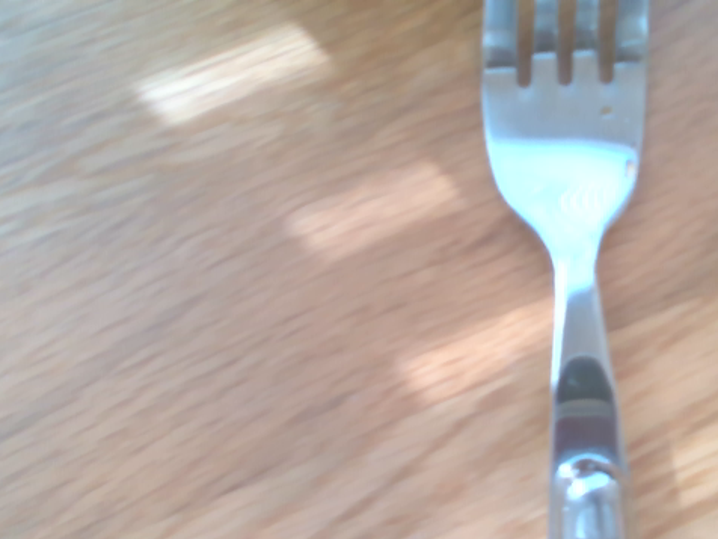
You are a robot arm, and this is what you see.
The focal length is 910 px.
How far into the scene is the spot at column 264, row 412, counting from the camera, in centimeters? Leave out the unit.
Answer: 13.2
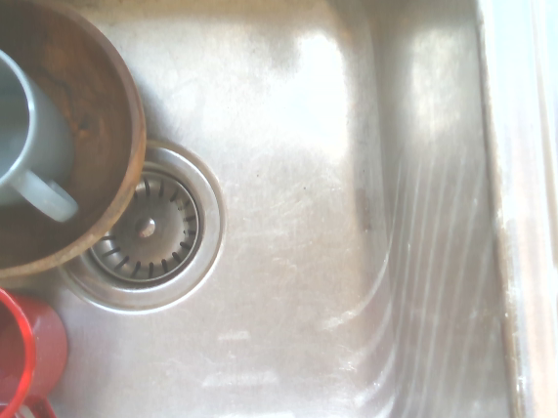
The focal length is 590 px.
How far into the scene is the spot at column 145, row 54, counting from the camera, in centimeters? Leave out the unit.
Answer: 42.3
